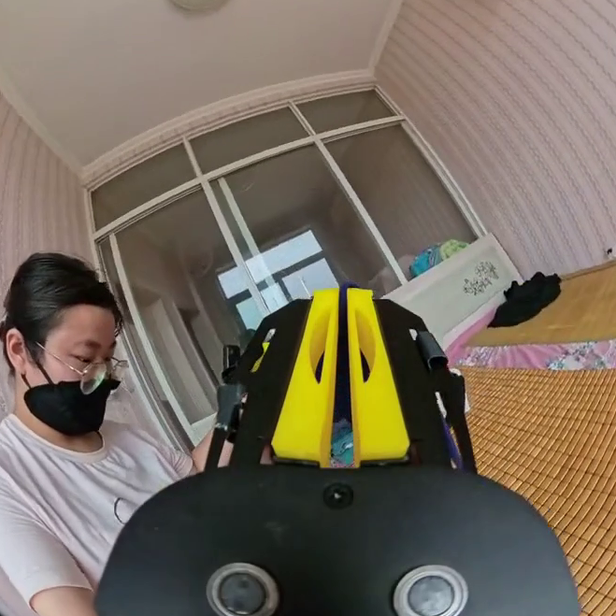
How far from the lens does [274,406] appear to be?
0.233ft

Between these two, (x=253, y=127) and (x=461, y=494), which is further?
(x=253, y=127)

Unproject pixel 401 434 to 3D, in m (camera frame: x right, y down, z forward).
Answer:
(0.023, 0.033, 0.060)

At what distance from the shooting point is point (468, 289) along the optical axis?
49.96 inches

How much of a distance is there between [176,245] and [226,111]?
95.2 cm

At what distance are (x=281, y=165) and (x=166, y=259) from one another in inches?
36.33

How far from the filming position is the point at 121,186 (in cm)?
140.3

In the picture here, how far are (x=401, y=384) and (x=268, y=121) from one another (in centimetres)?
194.3

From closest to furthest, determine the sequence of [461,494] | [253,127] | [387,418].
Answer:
[461,494] → [387,418] → [253,127]

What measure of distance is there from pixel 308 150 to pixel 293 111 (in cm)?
35.2

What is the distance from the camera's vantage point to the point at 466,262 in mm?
1302

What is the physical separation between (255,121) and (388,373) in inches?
76.92

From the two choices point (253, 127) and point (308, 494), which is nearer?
point (308, 494)

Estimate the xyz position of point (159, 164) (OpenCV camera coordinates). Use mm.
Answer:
(-1015, -919, 1436)

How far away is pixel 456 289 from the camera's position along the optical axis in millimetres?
1276

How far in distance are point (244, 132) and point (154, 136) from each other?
624mm

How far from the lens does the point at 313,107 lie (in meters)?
1.527

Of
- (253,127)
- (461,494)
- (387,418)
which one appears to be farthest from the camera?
(253,127)

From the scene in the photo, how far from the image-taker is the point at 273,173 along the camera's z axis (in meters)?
1.520

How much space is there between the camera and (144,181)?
1426 mm

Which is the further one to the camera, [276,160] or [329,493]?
[276,160]

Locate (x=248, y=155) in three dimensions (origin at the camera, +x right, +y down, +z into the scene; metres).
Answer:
(-0.407, -0.960, 1.490)

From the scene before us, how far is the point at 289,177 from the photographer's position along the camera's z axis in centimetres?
153.2
